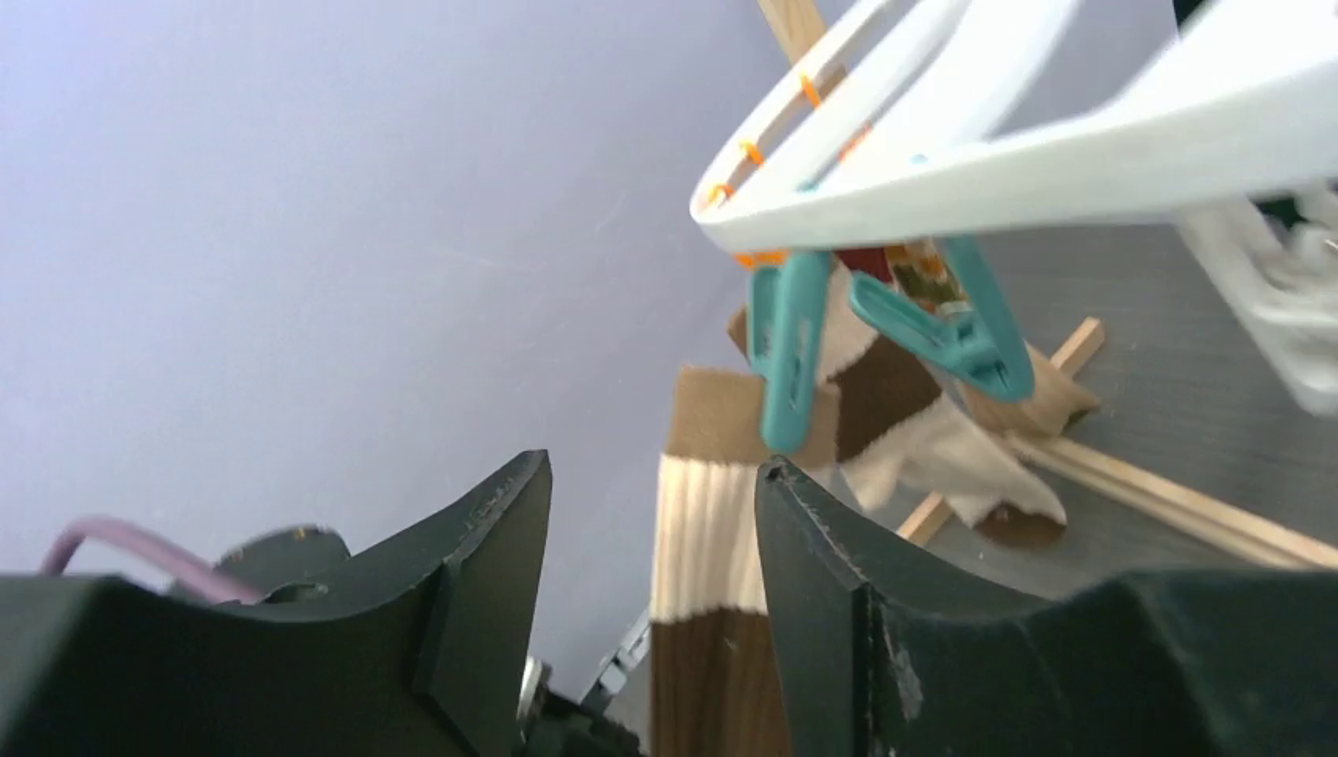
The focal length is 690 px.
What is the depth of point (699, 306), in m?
0.756
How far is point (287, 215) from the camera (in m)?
0.525
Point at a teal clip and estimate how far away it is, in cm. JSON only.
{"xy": [788, 290], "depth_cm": 19.0}
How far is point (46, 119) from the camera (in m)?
0.443
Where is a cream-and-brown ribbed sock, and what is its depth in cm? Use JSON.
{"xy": [717, 708], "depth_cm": 20.9}
